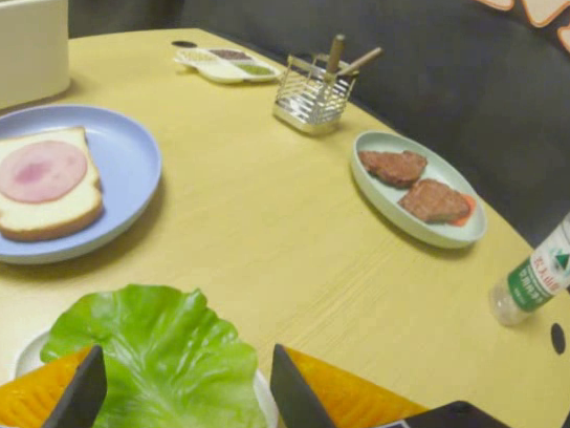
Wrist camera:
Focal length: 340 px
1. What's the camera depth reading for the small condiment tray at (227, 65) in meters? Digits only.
0.551
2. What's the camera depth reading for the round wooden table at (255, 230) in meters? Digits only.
0.313
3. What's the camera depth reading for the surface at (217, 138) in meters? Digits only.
0.403
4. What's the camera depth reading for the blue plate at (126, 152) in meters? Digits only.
0.303
